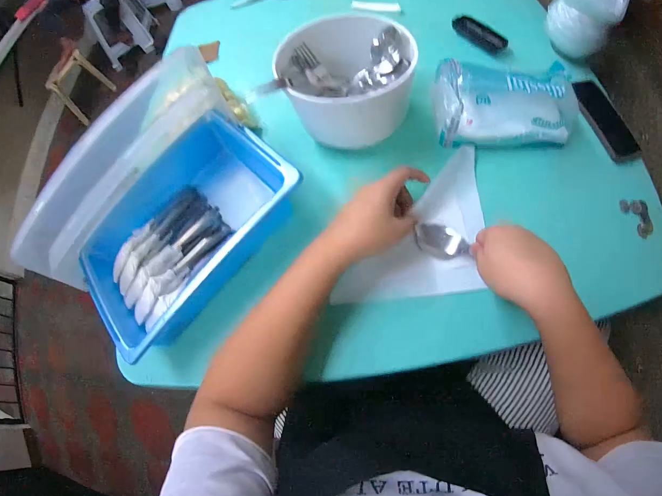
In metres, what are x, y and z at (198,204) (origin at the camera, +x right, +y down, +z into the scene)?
(-0.194, -0.062, 0.450)

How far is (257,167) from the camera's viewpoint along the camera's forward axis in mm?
452

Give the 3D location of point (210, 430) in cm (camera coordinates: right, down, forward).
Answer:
(-11.3, 16.5, 25.2)

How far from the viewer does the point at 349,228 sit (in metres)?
0.324

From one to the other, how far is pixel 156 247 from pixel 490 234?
42.8cm

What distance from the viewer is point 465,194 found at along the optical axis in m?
0.394

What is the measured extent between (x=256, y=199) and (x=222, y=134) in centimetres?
11.1

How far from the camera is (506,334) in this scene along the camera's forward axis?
0.340 metres

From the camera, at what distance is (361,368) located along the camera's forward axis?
35.2 centimetres

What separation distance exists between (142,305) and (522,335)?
46.7cm

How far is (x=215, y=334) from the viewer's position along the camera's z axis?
1.388ft

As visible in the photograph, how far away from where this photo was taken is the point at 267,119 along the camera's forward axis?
493mm

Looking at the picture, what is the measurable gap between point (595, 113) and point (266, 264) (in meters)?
0.579

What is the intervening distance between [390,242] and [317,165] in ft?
0.620

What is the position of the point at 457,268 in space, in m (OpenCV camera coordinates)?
(0.145, 0.024, 0.360)

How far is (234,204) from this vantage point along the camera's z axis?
0.454 metres

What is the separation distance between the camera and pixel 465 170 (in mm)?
398

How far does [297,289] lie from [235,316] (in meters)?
0.169
